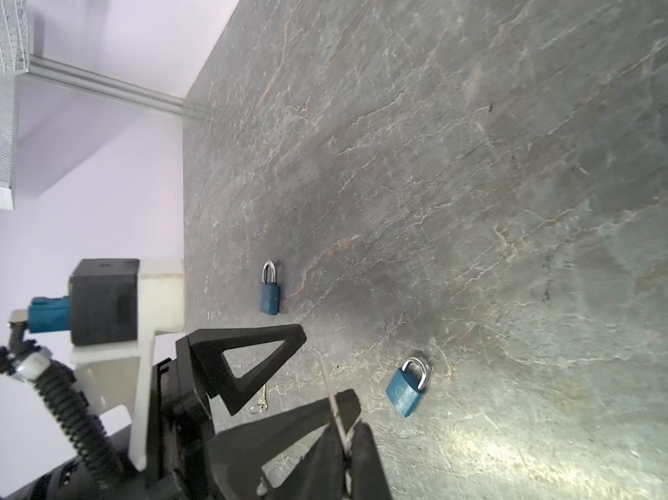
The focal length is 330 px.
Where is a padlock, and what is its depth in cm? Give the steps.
Position in the image: (406, 387)
Edges: (395, 408), (421, 359)
Size in the image = √((421 - 395)² + (408 - 359)²) = 55 px
Physical size ≈ 4.1 cm
Depth = focal length · physical size / size in the image = 330 · 4.1 / 55 = 24.6 cm
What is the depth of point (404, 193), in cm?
26.8
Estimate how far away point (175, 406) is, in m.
0.186
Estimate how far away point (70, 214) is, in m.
0.697
